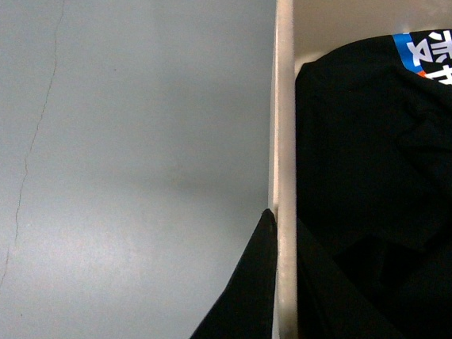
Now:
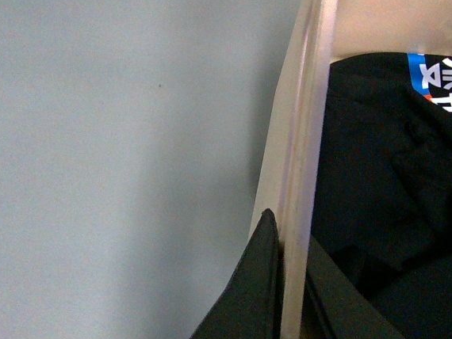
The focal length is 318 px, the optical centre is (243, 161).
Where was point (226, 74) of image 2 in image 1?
hidden
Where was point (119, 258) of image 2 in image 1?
out of view
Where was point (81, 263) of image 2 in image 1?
out of view
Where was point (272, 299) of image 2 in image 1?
on the gripper
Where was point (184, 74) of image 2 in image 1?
[200, 245]
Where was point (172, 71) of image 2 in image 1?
[181, 242]
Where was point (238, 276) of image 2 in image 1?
on the gripper
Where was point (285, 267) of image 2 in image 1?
on the gripper
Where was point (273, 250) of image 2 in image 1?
on the gripper
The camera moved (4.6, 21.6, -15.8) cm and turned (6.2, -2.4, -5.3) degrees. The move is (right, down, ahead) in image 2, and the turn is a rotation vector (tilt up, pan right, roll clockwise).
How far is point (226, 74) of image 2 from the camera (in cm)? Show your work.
Match in image 1: hidden, so can't triangulate
Estimated depth: about 42.2 cm
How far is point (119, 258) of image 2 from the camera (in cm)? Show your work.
Match in image 1: out of view, so can't triangulate
Estimated depth: about 36.1 cm
